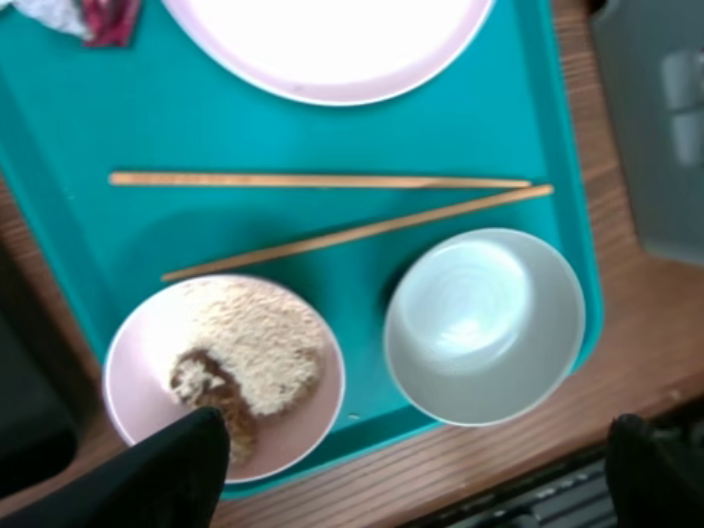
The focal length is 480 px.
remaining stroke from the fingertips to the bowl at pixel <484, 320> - 20 cm.
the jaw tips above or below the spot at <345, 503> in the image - Above.
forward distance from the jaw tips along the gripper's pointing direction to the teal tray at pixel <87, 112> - 19 cm.
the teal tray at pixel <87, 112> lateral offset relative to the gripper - Left 17 cm.
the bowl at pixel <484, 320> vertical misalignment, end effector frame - Down 10 cm.
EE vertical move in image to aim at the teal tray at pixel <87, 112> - Up.
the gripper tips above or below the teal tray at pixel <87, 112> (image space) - Below.
